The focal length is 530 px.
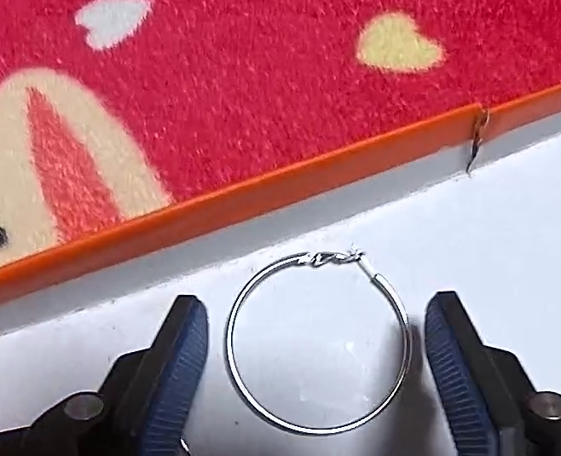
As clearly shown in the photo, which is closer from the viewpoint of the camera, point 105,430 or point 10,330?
point 105,430

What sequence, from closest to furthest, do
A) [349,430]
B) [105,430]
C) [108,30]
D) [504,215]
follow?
[105,430] < [349,430] < [504,215] < [108,30]

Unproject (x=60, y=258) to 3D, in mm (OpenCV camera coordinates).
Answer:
(-54, 8, 120)

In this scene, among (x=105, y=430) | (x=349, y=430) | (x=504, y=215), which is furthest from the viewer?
(x=504, y=215)

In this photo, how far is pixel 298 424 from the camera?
124mm

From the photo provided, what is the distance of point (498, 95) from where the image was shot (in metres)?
0.166

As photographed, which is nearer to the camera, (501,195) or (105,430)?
(105,430)

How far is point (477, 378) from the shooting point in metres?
0.084

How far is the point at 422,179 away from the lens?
0.498 feet

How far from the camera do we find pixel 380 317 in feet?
0.436

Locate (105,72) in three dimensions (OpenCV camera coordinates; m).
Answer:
(-0.063, -0.053, 0.172)

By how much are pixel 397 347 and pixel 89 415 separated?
0.261ft

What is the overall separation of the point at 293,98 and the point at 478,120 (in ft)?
0.196

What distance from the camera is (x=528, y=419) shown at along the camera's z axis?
73 mm

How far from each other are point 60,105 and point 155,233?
0.074 m

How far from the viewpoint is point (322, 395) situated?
0.413 ft

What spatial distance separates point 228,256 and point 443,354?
0.221ft

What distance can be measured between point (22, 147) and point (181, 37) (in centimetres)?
6.9

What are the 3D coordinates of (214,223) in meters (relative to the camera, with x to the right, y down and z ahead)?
(-0.017, -0.001, 0.134)

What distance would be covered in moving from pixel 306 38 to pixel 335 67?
0.66 inches

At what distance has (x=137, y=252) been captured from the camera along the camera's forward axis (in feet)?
0.432

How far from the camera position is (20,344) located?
0.134m

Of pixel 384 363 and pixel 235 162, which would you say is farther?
pixel 235 162
